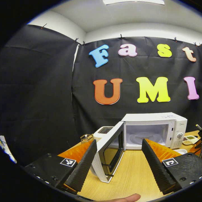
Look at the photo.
Q: Please tell me the depth of point (x=157, y=145) as seen from the camera.
Options: 9.5 centimeters | 4.4 centimeters | 20.5 centimeters
A: 9.5 centimeters
Q: Please tell me the depth of the tray located at (x=190, y=139) as seen from the camera.
Options: 3.6 centimeters | 35.6 centimeters | 7.7 centimeters | 16.6 centimeters
A: 35.6 centimeters
Q: Please tell me the depth of the white toaster located at (x=102, y=131) as seen from the camera.
Options: 28.7 centimeters | 55.4 centimeters
A: 55.4 centimeters
